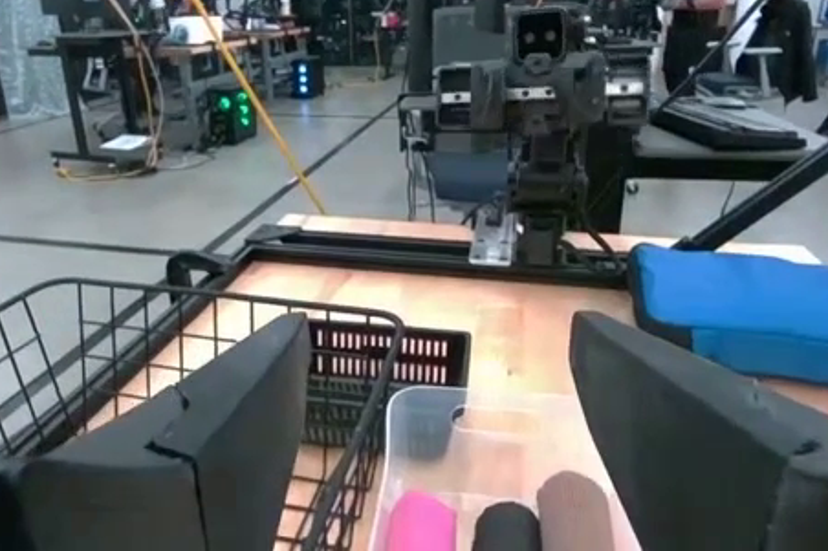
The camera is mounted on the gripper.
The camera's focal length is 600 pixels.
Suppose the brown roll near (572, 496) gets nudged to the left in the picture; would it end up more centred?

Yes.

Were the brown roll near (572, 496) dragged directly toward the gripper, would it drift right or left in this view?

Left.

